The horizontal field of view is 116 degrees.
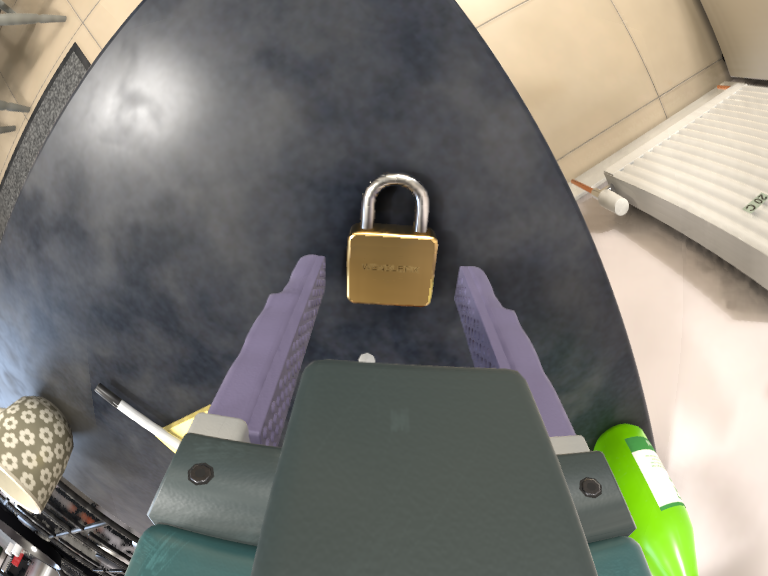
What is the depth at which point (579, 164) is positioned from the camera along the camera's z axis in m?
1.015

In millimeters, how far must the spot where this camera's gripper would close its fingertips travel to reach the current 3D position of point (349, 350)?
62

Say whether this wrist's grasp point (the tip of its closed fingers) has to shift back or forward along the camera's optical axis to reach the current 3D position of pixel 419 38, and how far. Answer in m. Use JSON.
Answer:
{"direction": "back", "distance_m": 0.031}

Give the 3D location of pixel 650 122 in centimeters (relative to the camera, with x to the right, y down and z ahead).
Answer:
(85.5, -53.1, 93.2)

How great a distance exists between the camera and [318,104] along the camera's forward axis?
0.496 ft

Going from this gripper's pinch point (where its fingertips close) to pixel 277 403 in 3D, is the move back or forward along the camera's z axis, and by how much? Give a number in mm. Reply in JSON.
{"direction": "back", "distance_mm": 79}

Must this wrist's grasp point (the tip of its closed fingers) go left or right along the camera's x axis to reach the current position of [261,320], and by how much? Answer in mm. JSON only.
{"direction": "left", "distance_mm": 41}

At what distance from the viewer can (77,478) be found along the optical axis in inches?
12.46

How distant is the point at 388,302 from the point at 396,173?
0.060 meters

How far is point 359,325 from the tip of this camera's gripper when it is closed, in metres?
0.045

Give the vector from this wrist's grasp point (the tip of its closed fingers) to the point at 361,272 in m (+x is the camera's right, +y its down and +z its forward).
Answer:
(-0.014, -0.002, 0.003)

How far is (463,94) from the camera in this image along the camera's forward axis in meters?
0.148

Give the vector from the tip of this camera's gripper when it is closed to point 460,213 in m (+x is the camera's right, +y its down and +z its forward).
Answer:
(0.033, -0.030, 0.005)

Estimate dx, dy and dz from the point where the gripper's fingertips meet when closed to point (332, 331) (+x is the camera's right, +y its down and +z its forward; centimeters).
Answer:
(-3.1, 2.8, 3.6)

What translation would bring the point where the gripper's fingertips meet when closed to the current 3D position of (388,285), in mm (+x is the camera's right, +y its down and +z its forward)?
(-1, 3, 6)

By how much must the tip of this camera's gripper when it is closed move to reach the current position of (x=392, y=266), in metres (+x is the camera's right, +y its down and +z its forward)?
(0.000, -0.005, 0.002)

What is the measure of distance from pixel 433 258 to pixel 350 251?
37 mm

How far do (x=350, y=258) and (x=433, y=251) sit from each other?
0.037m

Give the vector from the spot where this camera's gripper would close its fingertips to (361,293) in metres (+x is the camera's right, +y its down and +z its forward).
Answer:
(-0.014, 0.007, 0.008)

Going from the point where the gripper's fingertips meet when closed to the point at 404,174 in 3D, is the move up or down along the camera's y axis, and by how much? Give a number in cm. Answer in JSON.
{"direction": "up", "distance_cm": 4.4}
